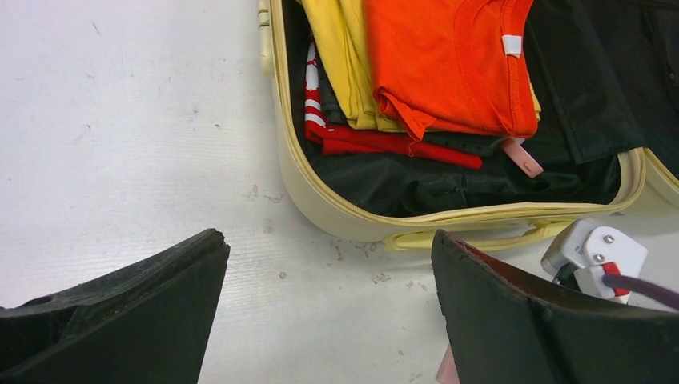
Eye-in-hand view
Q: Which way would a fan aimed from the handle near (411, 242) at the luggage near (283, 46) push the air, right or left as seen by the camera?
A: left
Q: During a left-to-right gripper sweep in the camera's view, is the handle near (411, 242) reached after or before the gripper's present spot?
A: after
